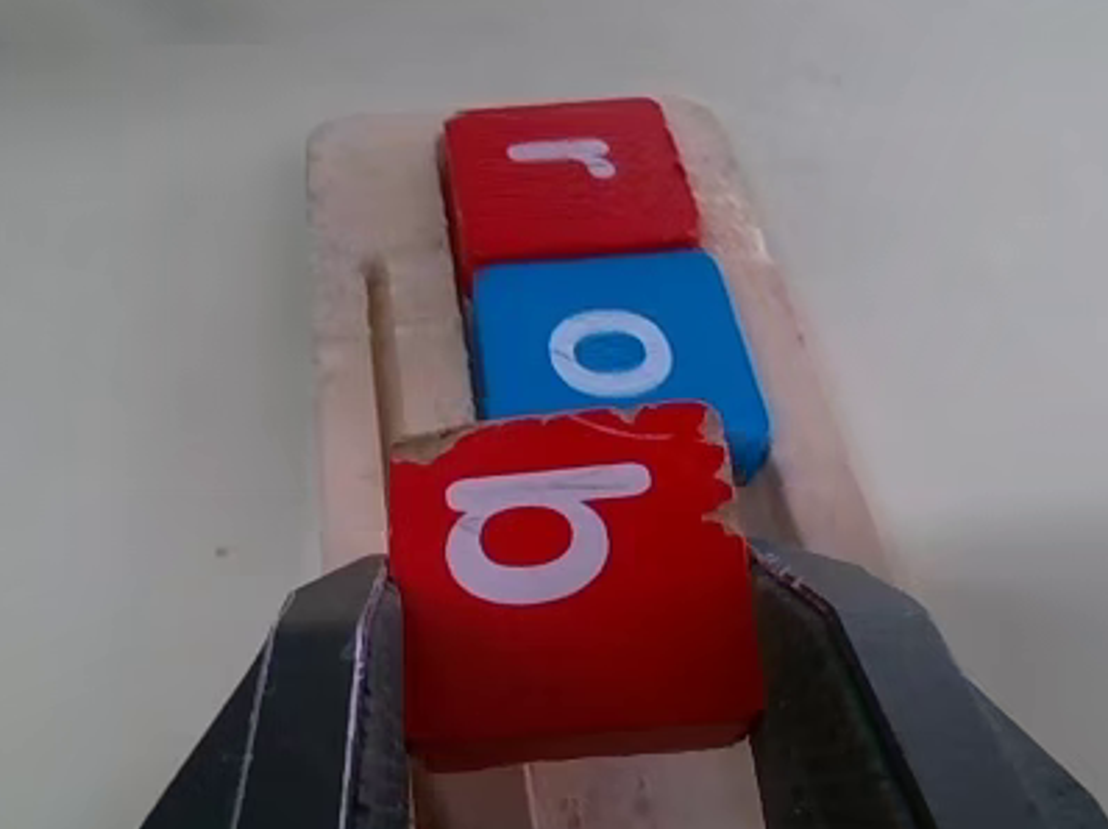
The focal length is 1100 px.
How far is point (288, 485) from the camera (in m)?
0.132
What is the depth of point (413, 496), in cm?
10.0
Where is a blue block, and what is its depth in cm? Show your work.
Pixel: (636, 329)
Opposite edges: (478, 384), (750, 363)
Apparent size = sqrt((750 - 478)^2 + (384 - 363)^2) = 273 px
Real size ≈ 3.2 cm
Distance from the camera = focal length * real size / apparent size = 1100 * 3.2 / 273 = 12.9 cm
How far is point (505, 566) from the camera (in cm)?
9.6
